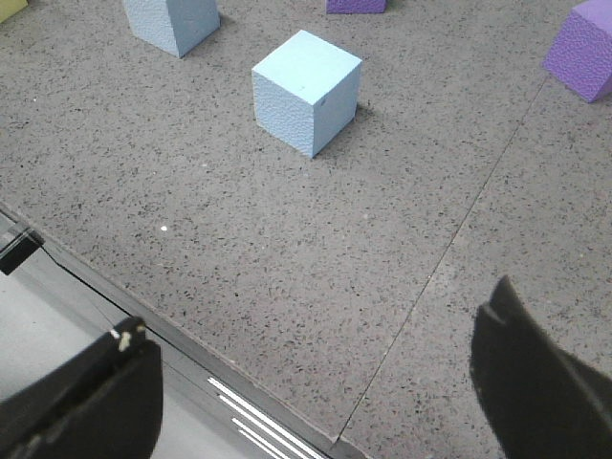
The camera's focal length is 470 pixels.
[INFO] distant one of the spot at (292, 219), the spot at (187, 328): spot at (292, 219)
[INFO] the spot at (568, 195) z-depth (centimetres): 36.5
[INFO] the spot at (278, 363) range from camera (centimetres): 29.0
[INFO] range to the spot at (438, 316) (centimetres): 31.0
